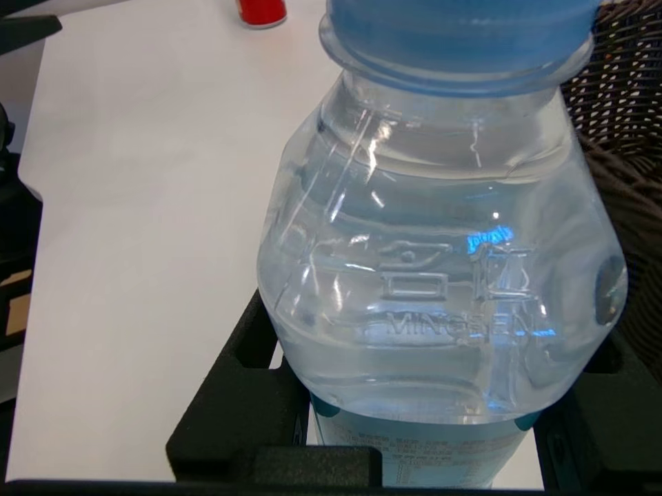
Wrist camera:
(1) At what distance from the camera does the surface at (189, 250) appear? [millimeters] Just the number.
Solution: 307
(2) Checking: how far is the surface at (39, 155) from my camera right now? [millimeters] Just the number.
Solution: 431
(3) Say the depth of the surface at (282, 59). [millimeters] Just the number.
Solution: 537
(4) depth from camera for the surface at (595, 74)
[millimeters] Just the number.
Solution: 282
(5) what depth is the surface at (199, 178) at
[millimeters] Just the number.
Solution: 369
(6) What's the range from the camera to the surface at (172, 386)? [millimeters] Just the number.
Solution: 231
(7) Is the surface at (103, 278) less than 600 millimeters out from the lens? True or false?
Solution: true
